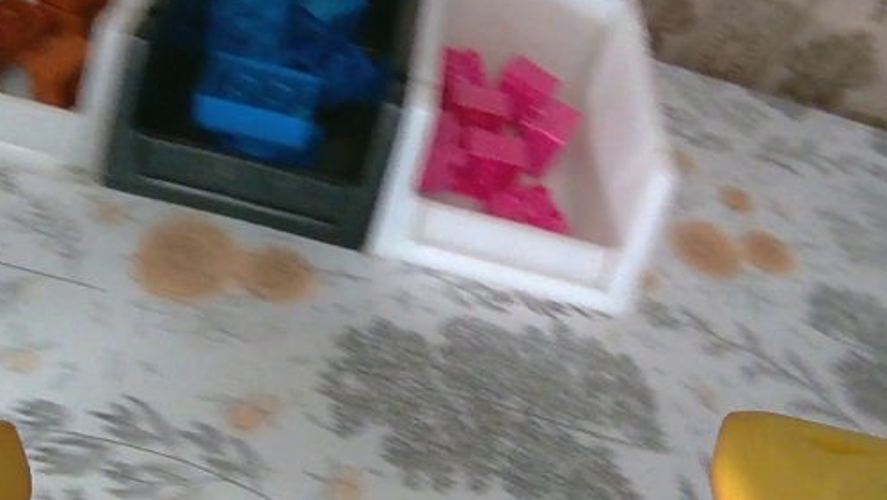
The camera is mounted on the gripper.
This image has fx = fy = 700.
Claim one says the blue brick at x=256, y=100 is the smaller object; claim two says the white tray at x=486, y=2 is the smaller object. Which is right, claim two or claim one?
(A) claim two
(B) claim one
(B)
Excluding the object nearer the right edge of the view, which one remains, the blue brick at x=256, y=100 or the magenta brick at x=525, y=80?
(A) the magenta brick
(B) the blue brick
(B)
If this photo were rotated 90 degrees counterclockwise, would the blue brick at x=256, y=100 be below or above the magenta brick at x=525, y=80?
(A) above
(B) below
(B)
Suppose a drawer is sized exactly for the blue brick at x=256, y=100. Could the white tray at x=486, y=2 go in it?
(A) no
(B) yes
(A)
